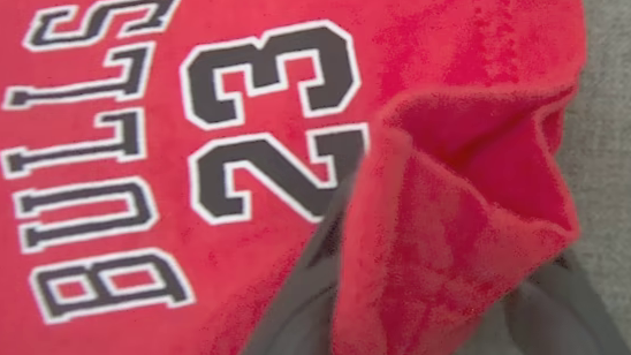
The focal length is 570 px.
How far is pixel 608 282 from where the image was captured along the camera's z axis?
8.5 centimetres

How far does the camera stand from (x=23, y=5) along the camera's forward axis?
0.129 metres

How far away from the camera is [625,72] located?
88 mm

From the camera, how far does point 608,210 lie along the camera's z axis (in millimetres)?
87
